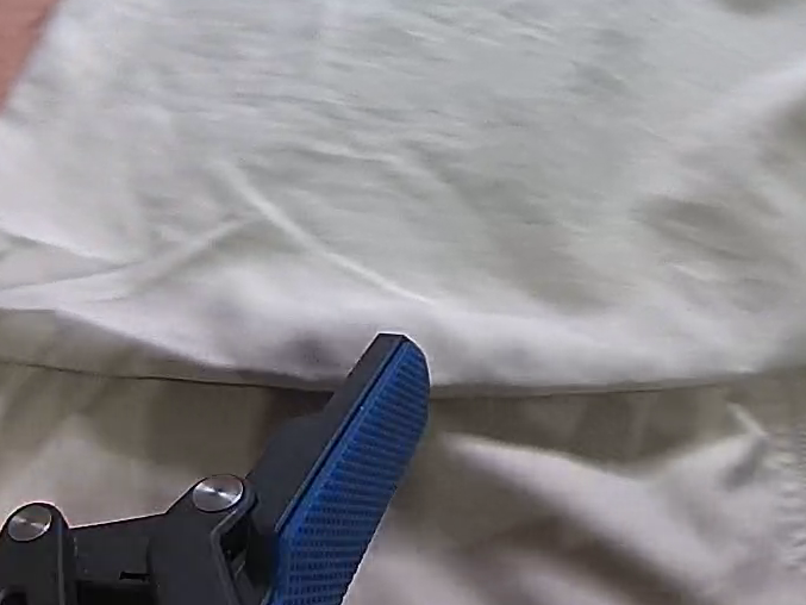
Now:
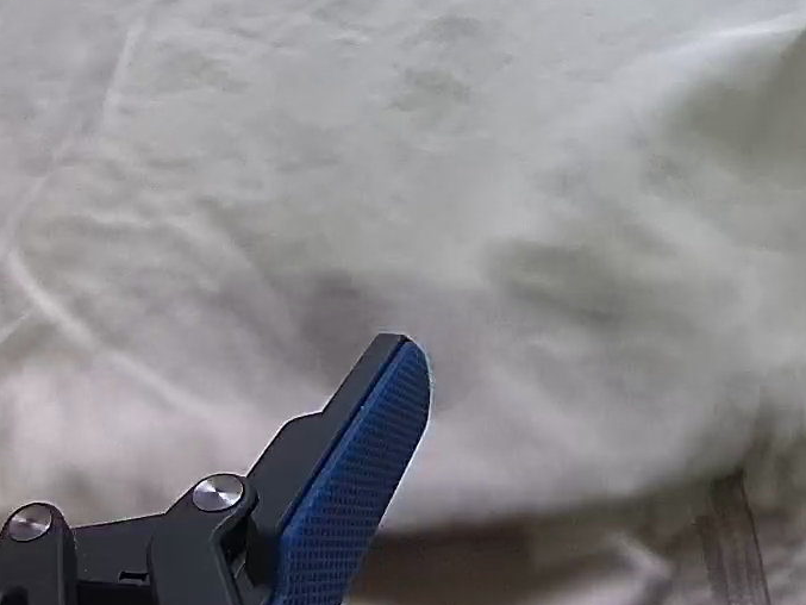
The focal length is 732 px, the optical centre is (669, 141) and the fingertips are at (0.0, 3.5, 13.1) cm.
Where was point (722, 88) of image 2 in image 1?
out of view
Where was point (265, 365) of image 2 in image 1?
[467, 269]
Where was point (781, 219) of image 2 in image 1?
out of view
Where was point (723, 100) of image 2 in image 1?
out of view
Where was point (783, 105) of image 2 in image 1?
out of view
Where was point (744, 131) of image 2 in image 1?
out of view
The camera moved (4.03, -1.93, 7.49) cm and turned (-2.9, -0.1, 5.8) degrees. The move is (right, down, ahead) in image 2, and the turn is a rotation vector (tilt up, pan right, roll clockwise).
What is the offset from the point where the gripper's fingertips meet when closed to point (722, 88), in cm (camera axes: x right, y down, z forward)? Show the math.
In image 1: out of view, so can't triangulate
Estimated depth ≈ 21.4 cm
Right of the camera = (x − centre x) × depth ÷ focal length = (722 − 669) × 21.4 ÷ 732 = 1.5 cm
Down from the camera = (y − centre y) × depth ÷ focal length = (88 − 141) × 21.4 ÷ 732 = -1.5 cm
Offset = (right, down, depth) − fingertips = (1.5, -1.5, 21.4) − (0.0, 3.5, 13.1) = (1.5, -5.0, 8.3) cm
Between the fingers? no
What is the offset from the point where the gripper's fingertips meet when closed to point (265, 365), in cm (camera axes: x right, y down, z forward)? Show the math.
In image 1: (467, 269)
Lens distortion: too large to triangulate
Estimated depth ≈ 15.7 cm
Right of the camera ≈ -10.1 cm
Down from the camera ≈ 5.6 cm
Offset = (right, down, depth) − fingertips = (-10.1, 5.6, 15.7) − (0.0, 3.5, 13.1) = (-10.1, 2.1, 2.6) cm
Between the fingers? no
